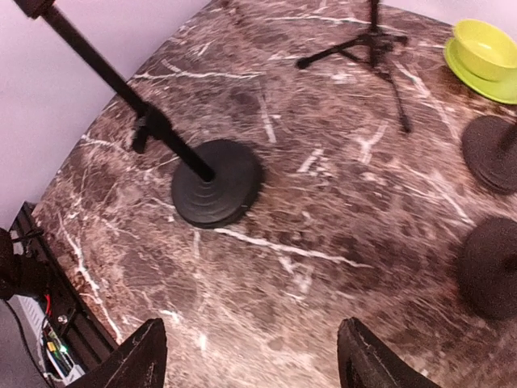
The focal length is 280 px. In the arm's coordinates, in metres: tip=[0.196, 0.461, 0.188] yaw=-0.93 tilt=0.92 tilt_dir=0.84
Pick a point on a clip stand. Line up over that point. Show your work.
Clip stand: at (218, 178)
Going straight down, the gripper lands at: (298, 324)
Offset right in the picture ≈ -0.078 m
Offset up in the picture ≈ 0.159 m
Picture right, in the arm's axes = (cos(yaw), sin(yaw)) = (cos(-0.93), sin(-0.93)) = (0.598, -0.802)
Picture up, in the arm's axes = (-sin(yaw), cos(yaw)) = (0.802, 0.598)
Move = offset right × picture right + offset up × picture up = -0.078 × (0.598, -0.802) + 0.159 × (0.802, 0.598) = (0.081, 0.158) m
Target = tip + move = (0.196, 0.461) + (0.081, 0.158) = (0.277, 0.619) m
Distance to move = √(0.081² + 0.158²) = 0.178 m
Lined up before the move (within 0.02 m)? 0.178 ≥ 0.02, so no
